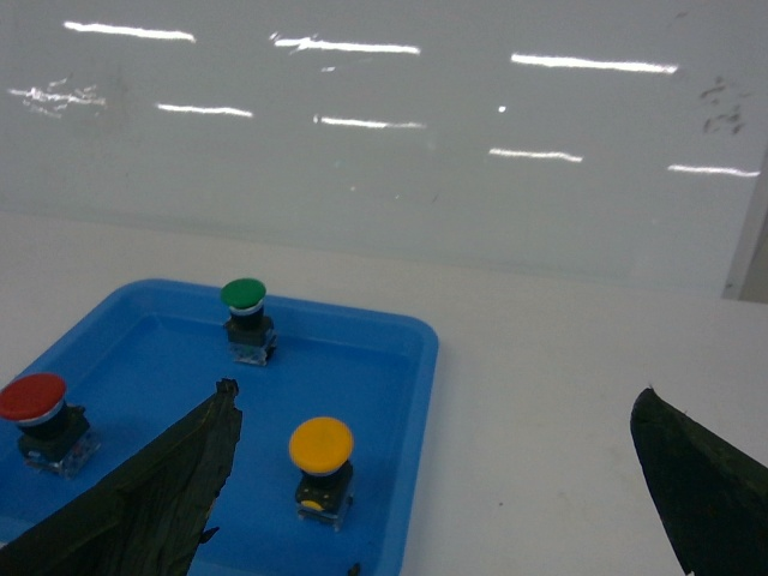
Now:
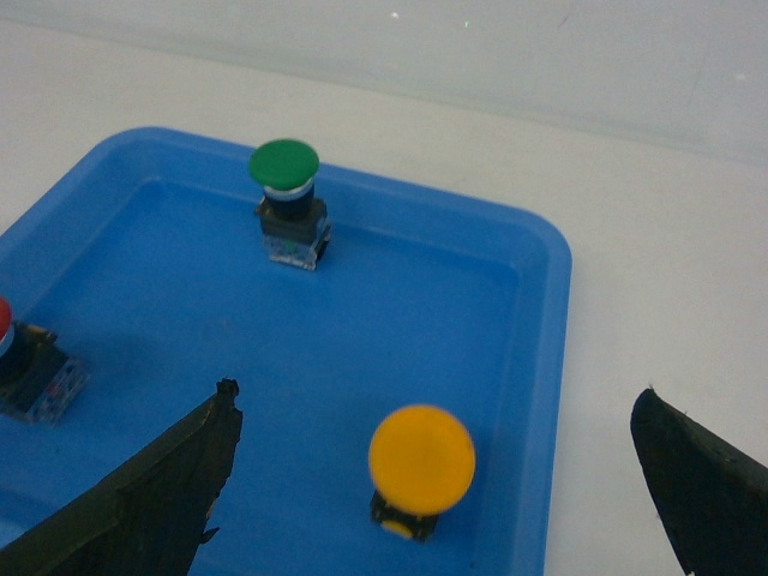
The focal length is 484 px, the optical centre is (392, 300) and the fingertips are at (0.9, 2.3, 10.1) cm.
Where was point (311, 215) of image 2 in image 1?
[262, 326]
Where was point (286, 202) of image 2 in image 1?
[244, 316]
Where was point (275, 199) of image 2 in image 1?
[237, 315]
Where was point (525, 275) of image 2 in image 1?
[411, 359]
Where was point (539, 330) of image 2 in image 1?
[413, 388]
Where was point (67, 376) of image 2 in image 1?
[86, 441]
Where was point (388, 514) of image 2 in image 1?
[305, 495]
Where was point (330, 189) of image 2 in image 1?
[278, 312]
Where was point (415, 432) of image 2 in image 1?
[316, 429]
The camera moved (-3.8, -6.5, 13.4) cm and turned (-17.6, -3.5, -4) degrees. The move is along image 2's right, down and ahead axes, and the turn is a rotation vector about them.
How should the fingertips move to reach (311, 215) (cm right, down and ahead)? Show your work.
Match in image 1: (262, 326)
Lens distortion: small
Corrected for the turn = (262, 326) rotated by (17.6, 3.5, 4) degrees = (293, 167)
Shift in y = 167 - 215 = -48 px
Pixels from centre = 167 - 300 = -133 px
Depth = (focal length × move down - pixels from centre × move ahead) / shift = (484 × (-6.5) - (-133) × 13.4) / (-48) = (-3146 - (-1782.2)) / (-48) = -1363.8 / (-48) = 28.4 cm
Right of the camera = (x - centre x) × depth / focal length = (311 - 392) × 28.4 / 484 = -4.8 cm
Down from the camera = (y - centre y) × depth / focal length = (215 - 300) × 28.4 / 484 = -5.0 cm
Offset = (right, down, depth) - fingertips = (-4.8, -5.0, 28.4) - (0.9, 2.3, 10.1) = (-5.7, -7.3, 18.3) cm
Between the fingers? no
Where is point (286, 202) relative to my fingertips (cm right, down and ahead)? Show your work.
Match in image 1: (244, 316)
Lens distortion: small
Corrected for the turn = (244, 316) rotated by (17.6, 3.5, 4) degrees = (275, 155)
Shift in y = 155 - 202 = -47 px
Pixels from centre = 155 - 300 = -145 px
Depth = (focal length × move down - pixels from centre × move ahead) / shift = (484 × (-6.5) - (-145) × 13.4) / (-47) = (-3146 - (-1943)) / (-47) = -1203 / (-47) = 25.6 cm
Right of the camera = (x - centre x) × depth / focal length = (286 - 392) × 25.6 / 484 = -5.6 cm
Down from the camera = (y - centre y) × depth / focal length = (202 - 300) × 25.6 / 484 = -5.2 cm
Offset = (right, down, depth) - fingertips = (-5.6, -5.2, 25.6) - (0.9, 2.3, 10.1) = (-6.5, -7.5, 15.5) cm
Between the fingers? no
